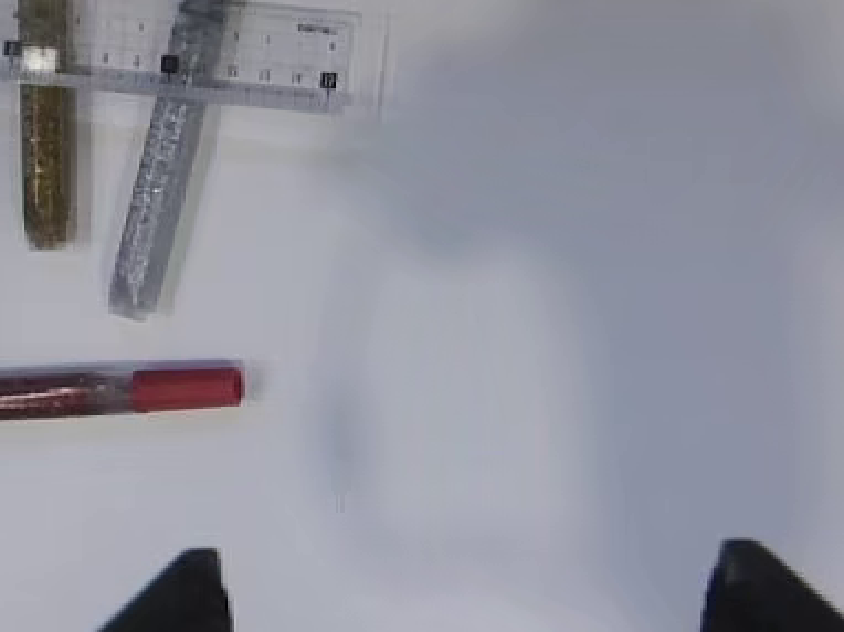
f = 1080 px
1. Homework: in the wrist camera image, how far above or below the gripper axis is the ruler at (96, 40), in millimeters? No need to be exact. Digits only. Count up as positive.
+18
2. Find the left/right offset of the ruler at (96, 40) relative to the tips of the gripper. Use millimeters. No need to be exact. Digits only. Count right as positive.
-113
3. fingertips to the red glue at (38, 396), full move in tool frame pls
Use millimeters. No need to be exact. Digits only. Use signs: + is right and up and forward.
-132, -85, +214
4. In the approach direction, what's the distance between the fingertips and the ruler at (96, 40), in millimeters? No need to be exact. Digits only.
264
